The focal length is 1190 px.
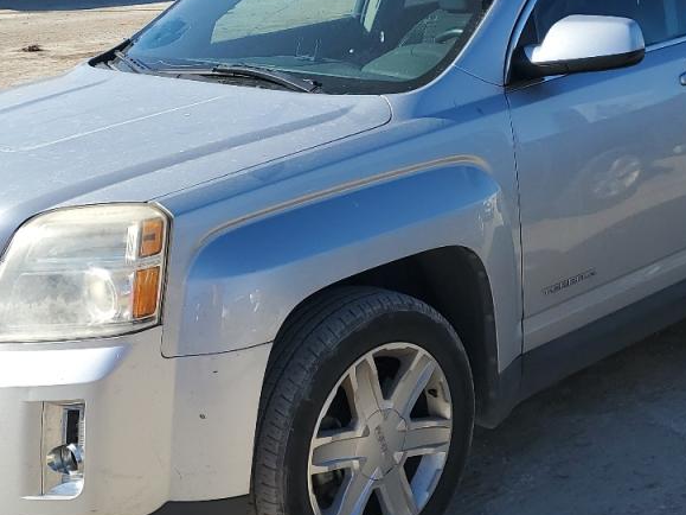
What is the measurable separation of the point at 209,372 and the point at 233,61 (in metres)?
1.50

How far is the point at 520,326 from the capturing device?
3.61 metres

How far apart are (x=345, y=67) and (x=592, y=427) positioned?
1.58 metres

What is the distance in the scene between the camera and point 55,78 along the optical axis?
4.26 meters

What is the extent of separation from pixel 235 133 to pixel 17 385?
90cm

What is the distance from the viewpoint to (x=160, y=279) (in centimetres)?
275

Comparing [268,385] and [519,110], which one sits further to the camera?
[519,110]

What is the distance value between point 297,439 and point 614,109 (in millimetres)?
1580

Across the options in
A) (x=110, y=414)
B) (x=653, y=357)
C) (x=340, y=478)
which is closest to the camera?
(x=110, y=414)

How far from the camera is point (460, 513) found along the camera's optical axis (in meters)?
3.68

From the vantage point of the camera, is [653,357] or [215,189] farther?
[653,357]

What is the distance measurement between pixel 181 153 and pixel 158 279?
18.0 inches

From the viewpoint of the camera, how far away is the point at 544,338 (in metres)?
3.73

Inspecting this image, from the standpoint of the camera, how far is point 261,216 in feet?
9.48

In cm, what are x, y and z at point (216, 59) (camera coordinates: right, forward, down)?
(-43, 403, -67)

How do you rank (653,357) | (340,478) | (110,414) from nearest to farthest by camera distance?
(110,414) < (340,478) < (653,357)

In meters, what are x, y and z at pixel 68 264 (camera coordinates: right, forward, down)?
(-0.64, 2.78, 0.01)

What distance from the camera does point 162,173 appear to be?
294 centimetres

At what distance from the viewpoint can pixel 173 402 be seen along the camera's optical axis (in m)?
2.78

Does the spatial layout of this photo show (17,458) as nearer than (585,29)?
Yes

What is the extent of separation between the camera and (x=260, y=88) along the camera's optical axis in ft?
12.0

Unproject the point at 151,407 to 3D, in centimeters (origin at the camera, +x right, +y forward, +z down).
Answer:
(-44, 276, 35)

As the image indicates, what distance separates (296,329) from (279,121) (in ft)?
2.08
